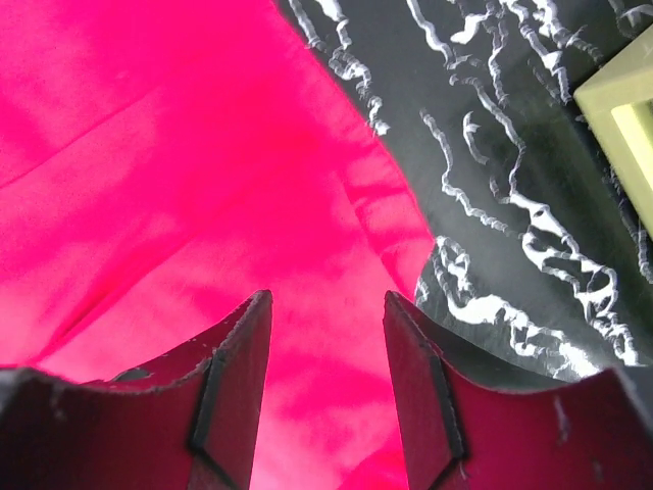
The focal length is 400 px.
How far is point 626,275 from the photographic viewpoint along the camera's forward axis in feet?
0.801

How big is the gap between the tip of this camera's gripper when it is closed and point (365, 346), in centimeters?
8.4

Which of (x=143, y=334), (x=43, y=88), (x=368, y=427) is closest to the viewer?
(x=43, y=88)

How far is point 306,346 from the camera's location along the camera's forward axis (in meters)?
0.218

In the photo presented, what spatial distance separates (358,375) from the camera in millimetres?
221

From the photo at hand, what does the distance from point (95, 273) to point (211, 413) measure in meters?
0.148

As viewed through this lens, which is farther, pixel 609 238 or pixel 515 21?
pixel 609 238

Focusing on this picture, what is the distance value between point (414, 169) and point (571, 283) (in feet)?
0.399

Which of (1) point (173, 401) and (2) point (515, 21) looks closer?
(1) point (173, 401)

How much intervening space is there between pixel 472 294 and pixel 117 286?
190mm

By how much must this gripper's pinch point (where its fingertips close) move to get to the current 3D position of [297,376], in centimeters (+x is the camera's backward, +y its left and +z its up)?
(-6.6, 1.6, -4.9)

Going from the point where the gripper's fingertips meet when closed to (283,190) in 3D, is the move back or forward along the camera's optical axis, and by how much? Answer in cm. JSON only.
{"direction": "forward", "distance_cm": 5.0}

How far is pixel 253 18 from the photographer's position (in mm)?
183

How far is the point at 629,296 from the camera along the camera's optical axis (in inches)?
9.73

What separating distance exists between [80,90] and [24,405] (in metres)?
0.185

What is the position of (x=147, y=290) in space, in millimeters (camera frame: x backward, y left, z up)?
(-198, 91, -20)

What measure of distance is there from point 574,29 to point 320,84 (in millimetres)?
142

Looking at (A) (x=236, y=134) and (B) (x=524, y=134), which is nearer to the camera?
(A) (x=236, y=134)

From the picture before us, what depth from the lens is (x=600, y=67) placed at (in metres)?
0.218

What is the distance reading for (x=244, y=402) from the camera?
0.341 ft

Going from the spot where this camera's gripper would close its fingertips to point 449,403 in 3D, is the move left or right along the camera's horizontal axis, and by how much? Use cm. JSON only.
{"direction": "right", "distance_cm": 2.3}

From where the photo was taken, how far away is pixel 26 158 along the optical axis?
0.584ft

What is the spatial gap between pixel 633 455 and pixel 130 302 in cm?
20.7

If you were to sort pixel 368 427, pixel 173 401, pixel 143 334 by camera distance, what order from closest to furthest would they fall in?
pixel 173 401 < pixel 143 334 < pixel 368 427

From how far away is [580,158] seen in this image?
0.225 m

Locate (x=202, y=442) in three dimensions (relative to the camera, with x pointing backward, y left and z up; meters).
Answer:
(-0.071, 0.023, -0.035)

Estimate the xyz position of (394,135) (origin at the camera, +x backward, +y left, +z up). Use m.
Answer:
(-0.207, -0.033, 0.059)
